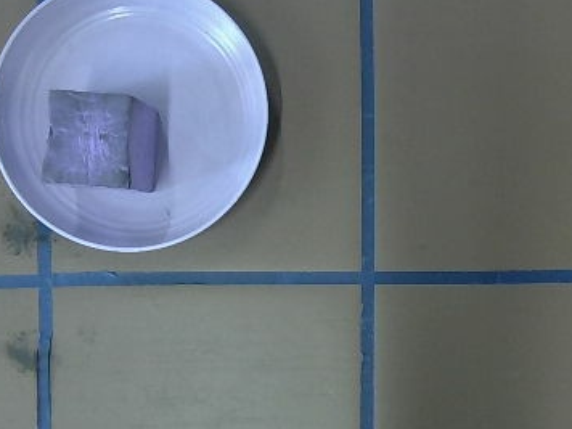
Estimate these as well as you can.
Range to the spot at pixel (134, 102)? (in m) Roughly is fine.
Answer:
Approx. 0.52 metres.
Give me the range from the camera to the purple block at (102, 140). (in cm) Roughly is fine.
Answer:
Approx. 51 centimetres.
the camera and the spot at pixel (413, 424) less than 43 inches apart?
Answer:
Yes.
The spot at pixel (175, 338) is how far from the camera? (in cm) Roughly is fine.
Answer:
Approx. 57 centimetres.
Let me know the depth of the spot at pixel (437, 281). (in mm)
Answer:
Approx. 547 millimetres.
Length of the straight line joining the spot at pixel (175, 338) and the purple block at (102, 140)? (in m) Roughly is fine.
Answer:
Approx. 0.16 metres.
